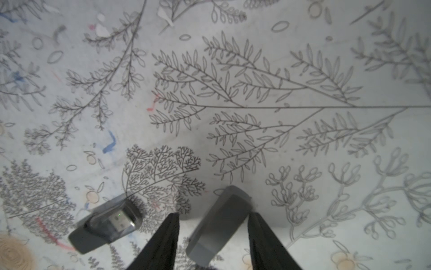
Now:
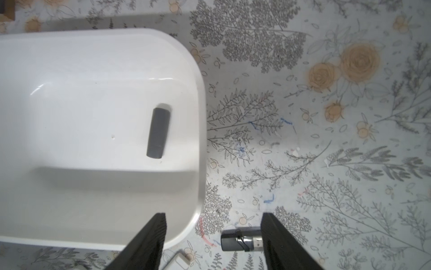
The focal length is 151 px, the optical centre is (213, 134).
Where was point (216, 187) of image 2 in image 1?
[25, 162]
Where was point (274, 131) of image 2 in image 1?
[43, 6]
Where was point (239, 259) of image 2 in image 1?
[122, 254]
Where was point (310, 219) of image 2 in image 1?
[190, 145]
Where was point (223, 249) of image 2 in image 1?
[82, 251]
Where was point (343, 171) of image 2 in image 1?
[205, 15]
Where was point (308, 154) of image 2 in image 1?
[123, 17]
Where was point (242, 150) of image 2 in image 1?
[20, 78]
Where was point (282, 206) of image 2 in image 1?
[135, 146]
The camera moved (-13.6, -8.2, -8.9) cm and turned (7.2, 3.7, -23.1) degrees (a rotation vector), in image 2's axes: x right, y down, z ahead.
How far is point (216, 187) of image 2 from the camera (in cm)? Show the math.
In image 1: (25, 162)
Lens distortion: small
Without the rotation = (25, 162) rotated by (-7.2, -3.7, 23.1) degrees = (-1, 99)
Shift in x = -1 − 216 = -217 px
Pixels from centre = -1 − 213 = -214 px
Depth = (focal length × move right − pixels from centre × move ahead) / shift = (151 × (-13.6) − (-214) × (-8.9)) / (-217) = (-2053.6 − 1904.6) / (-217) = -3958.2 / (-217) = 18.2 cm
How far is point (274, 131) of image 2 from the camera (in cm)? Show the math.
In image 1: (43, 6)
Lens distortion: small, but non-square pixels can throw off triangulation
Estimated depth ≈ 17.4 cm
